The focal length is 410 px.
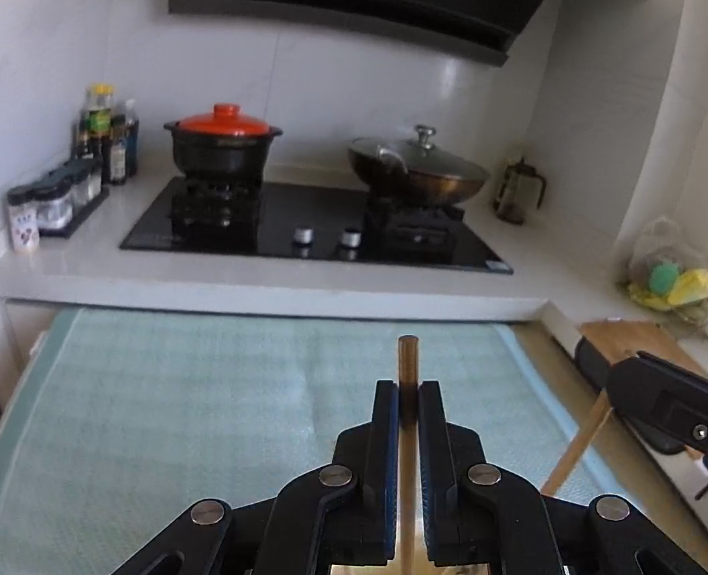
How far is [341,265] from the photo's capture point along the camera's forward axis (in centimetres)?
70.9

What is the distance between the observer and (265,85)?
97.3cm

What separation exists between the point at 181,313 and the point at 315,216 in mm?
385

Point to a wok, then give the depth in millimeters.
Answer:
(418,173), 747 millimeters

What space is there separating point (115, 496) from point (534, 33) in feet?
4.595

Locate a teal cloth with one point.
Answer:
(193, 395)

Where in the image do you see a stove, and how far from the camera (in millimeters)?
[314, 234], 800 millimeters

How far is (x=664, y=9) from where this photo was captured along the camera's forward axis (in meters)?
0.575

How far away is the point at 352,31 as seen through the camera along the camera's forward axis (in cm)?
93.5

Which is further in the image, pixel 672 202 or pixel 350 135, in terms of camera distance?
pixel 350 135

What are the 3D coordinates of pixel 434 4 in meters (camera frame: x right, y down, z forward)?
(0.170, -0.676, 0.806)

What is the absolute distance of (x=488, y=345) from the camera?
665 mm

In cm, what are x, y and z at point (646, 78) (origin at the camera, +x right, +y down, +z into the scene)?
(64.4, -48.3, 67.3)

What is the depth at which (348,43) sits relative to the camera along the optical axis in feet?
3.121

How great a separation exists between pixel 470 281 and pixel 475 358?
167mm

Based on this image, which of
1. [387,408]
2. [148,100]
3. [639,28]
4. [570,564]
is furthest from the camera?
[148,100]

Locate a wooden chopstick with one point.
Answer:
(405,522)

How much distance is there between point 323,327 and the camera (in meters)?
0.639

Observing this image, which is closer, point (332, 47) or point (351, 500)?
point (351, 500)

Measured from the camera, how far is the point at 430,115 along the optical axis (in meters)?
1.086

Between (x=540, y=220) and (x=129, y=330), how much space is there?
1.041 metres

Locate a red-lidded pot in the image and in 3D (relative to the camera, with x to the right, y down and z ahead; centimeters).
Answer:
(223, 147), at (-25.0, -26.0, 72.1)
